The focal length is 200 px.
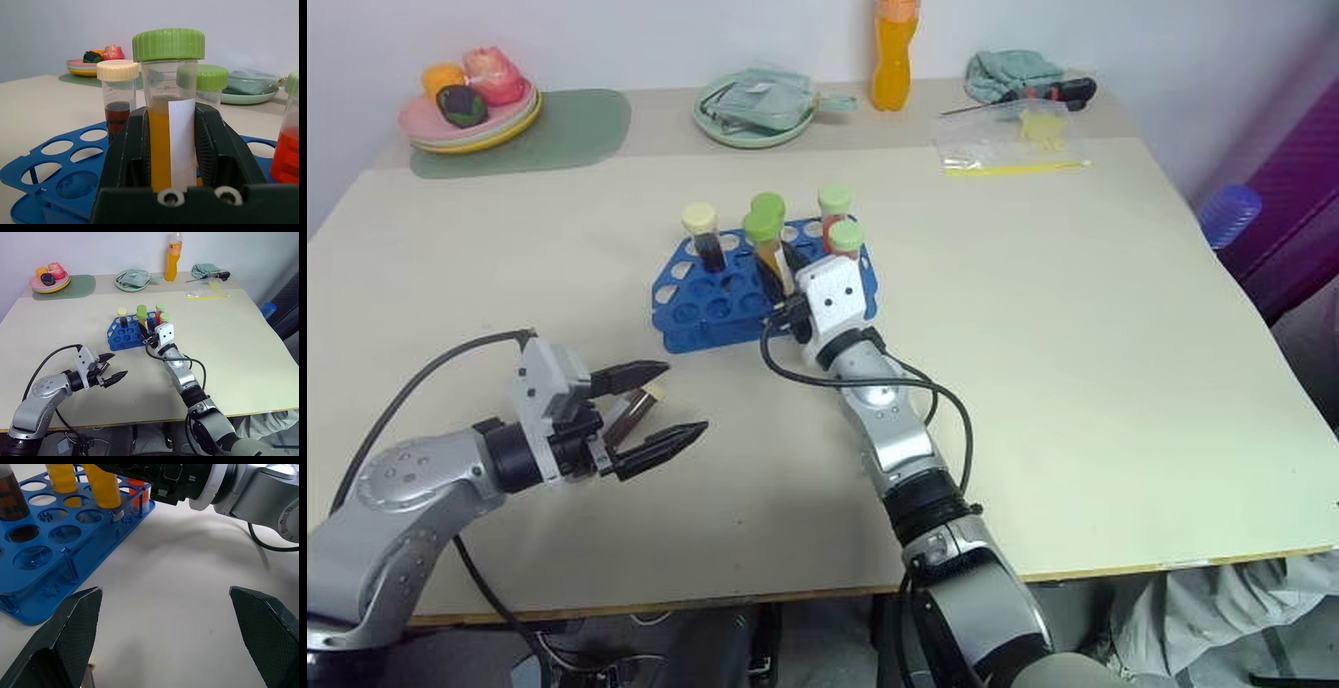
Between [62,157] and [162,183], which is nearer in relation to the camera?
[162,183]

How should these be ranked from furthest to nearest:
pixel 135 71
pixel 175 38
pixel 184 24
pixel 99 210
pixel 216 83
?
pixel 184 24 → pixel 135 71 → pixel 216 83 → pixel 175 38 → pixel 99 210

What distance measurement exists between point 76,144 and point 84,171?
4.4 centimetres

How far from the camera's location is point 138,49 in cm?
8.5

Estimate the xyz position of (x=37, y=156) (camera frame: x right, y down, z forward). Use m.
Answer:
(-0.091, 0.036, 0.164)

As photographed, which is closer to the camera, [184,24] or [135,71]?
[135,71]

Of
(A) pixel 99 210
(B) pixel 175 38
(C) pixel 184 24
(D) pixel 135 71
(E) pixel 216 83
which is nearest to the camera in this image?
(A) pixel 99 210

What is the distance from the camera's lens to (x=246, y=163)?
0.06 meters

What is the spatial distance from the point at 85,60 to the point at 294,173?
62.9 cm

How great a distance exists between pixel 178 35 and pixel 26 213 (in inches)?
6.91

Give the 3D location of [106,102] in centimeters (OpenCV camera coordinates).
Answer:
(-3.5, -0.8, 16.3)

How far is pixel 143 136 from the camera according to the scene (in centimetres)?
7.5

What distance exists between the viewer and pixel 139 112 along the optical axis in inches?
3.69

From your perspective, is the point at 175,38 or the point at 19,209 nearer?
the point at 175,38

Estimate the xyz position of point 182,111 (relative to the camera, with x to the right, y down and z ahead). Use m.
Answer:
(0.014, 0.000, 0.086)

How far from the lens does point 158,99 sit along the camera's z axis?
0.09 metres

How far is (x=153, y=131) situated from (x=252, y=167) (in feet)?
0.14

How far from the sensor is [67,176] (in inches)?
5.56

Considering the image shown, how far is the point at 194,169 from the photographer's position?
95 millimetres

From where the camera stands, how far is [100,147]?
6.99 inches

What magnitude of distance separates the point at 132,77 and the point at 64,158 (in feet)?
0.28

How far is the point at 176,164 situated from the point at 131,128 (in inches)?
1.06

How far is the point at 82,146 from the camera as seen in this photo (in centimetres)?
18.0
